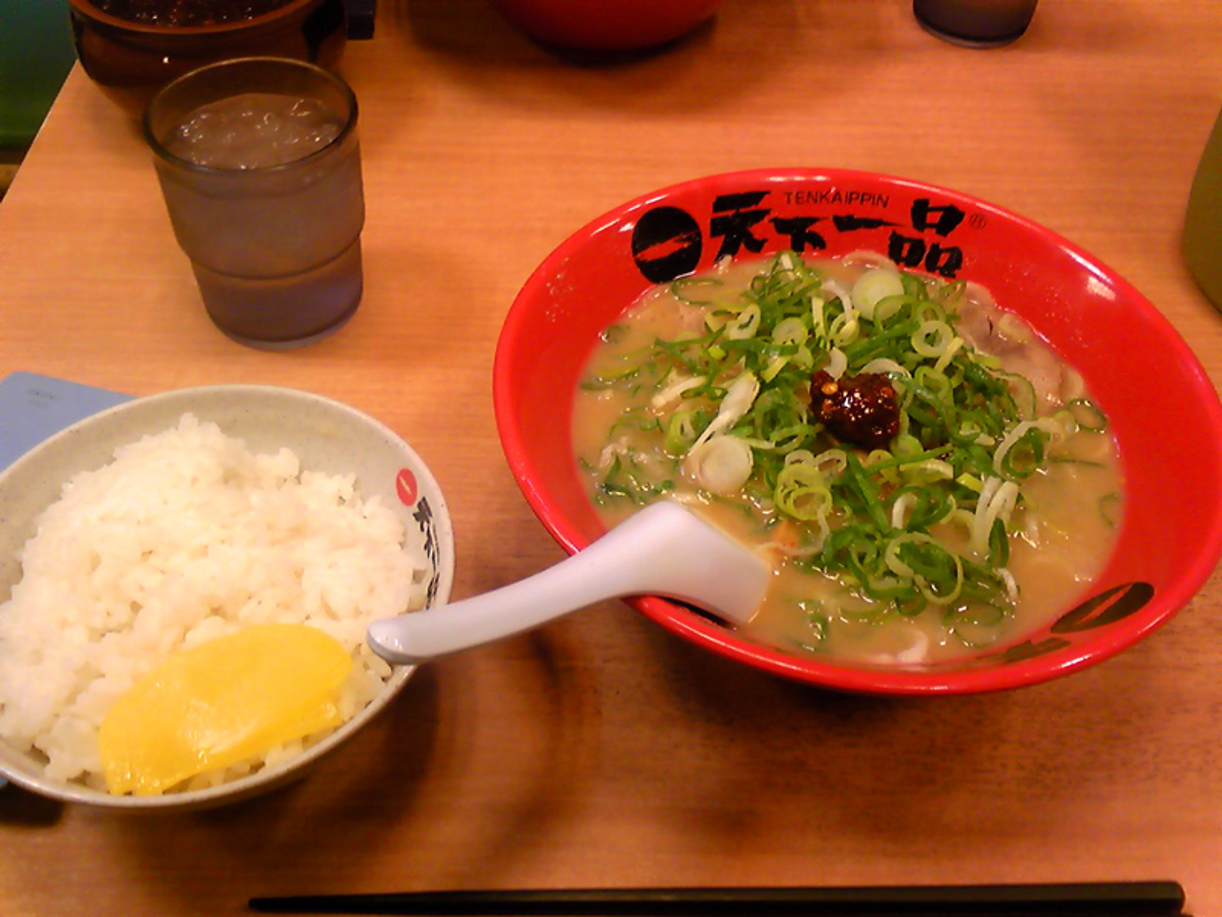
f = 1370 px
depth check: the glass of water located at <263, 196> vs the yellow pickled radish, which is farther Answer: Of the two, the glass of water located at <263, 196> and the yellow pickled radish, the farther is the glass of water.
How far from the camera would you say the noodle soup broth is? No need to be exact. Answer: The estimated depth of the noodle soup broth from the camera is 45 cm.
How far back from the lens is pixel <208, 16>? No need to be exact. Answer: From the viewpoint of this photo, pixel <208, 16> is 59 cm away.
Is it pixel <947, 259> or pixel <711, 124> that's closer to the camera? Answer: In the comparison between pixel <947, 259> and pixel <711, 124>, the closer to the camera is pixel <947, 259>.
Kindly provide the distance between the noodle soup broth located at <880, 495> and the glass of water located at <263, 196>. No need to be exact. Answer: As the crow flies, the noodle soup broth located at <880, 495> to the glass of water located at <263, 196> is 24 cm.
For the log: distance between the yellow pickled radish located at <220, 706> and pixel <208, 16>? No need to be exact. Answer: distance from the yellow pickled radish located at <220, 706> to pixel <208, 16> is roughly 34 cm
